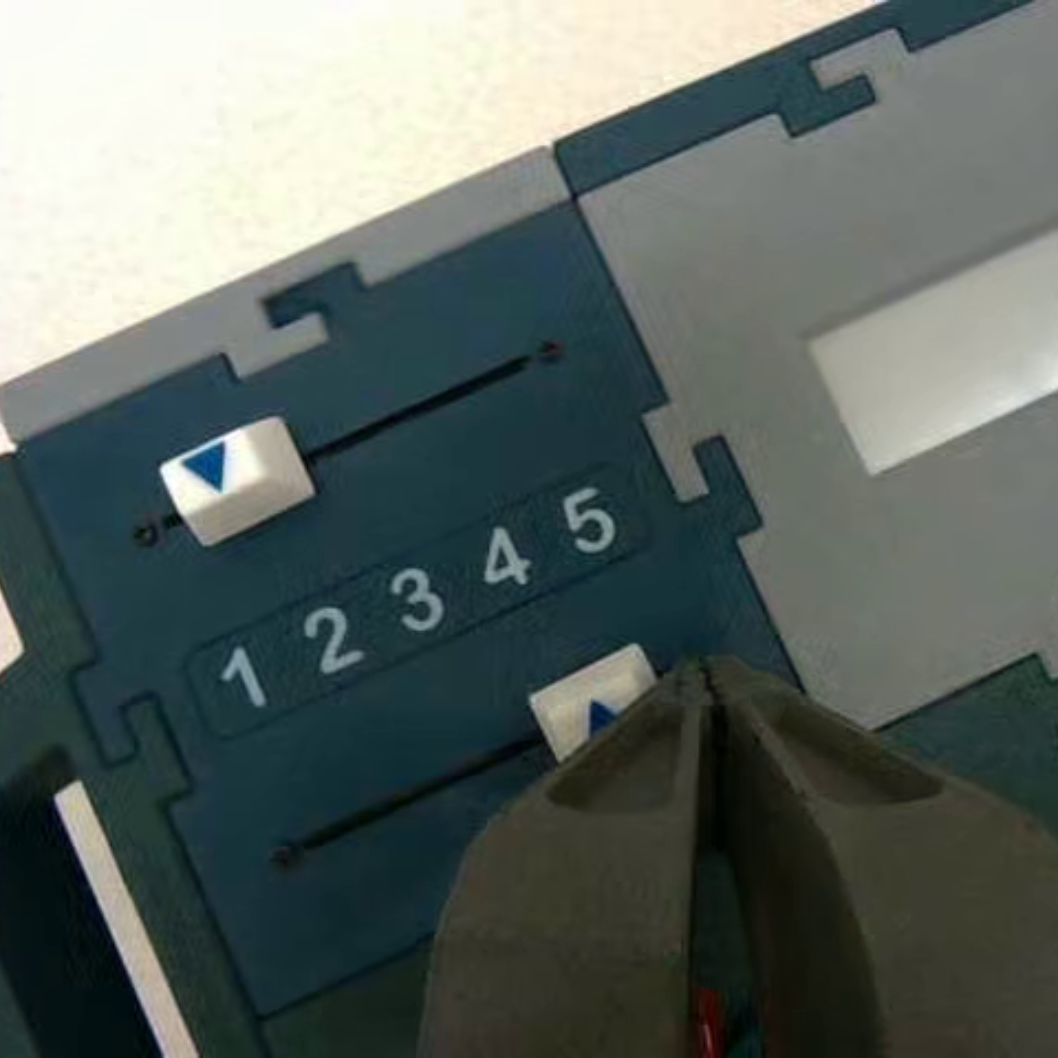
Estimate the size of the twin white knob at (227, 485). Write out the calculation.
Real size ≈ 1.9 cm
Edge pixels: (178, 509), (298, 453)
Apparent size = √((298 - 178)² + (509 - 453)²) = 132 px
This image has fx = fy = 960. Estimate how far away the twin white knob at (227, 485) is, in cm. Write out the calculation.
Depth = focal length × real size / apparent size = 960 × 1.9 / 132 = 13.8 cm
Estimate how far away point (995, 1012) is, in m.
0.069
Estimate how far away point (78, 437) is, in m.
0.150
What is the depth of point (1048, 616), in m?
0.154
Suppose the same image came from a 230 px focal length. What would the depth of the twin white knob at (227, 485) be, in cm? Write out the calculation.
Depth = focal length × real size / apparent size = 230 × 1.9 / 132 = 3.3 cm
